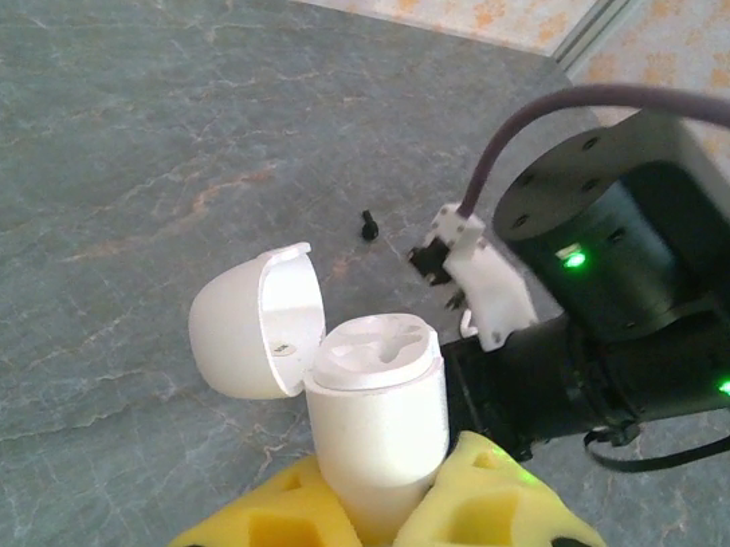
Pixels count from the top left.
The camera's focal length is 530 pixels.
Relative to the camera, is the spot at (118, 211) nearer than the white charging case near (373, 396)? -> no
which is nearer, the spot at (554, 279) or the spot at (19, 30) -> the spot at (554, 279)
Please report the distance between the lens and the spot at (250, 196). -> 41cm
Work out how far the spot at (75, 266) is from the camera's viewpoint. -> 32cm
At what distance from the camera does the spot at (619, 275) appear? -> 18cm
